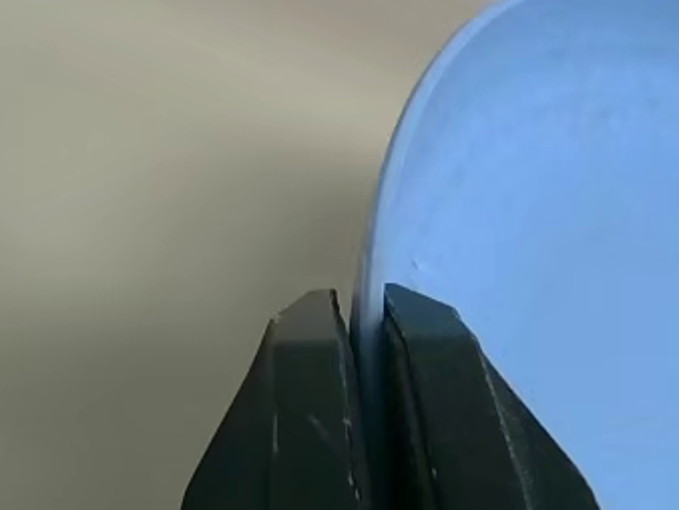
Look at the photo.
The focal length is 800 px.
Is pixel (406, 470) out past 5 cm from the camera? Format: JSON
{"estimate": true}
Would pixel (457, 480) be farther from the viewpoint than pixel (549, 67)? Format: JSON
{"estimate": false}
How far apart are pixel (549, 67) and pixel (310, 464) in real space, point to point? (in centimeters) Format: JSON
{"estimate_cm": 10.6}
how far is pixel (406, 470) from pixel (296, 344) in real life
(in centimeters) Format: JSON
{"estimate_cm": 1.7}
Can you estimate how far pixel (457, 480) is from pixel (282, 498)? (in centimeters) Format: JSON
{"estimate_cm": 1.4}
